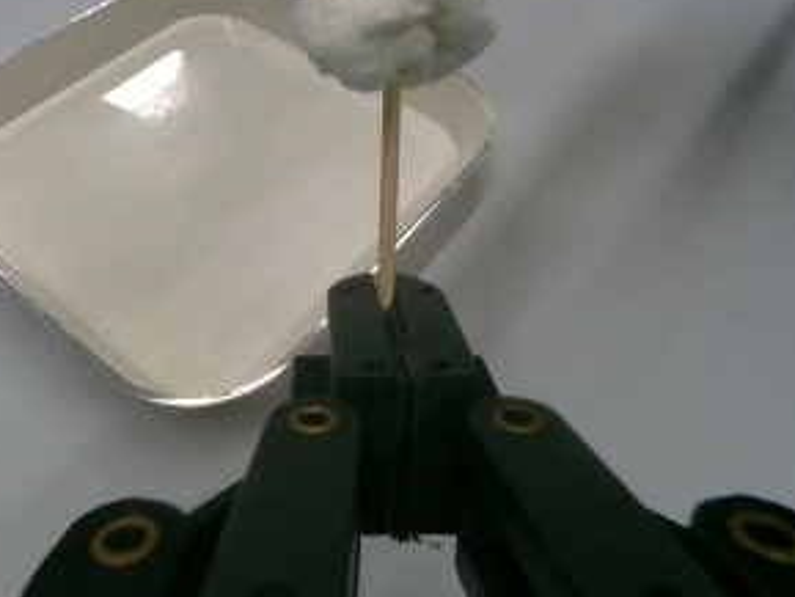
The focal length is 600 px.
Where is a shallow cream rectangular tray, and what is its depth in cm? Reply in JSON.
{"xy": [141, 166], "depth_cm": 20.1}
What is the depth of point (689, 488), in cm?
14.9
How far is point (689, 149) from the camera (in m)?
0.216
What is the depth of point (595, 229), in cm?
19.4
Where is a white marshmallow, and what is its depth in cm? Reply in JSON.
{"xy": [394, 20], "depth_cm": 9.1}
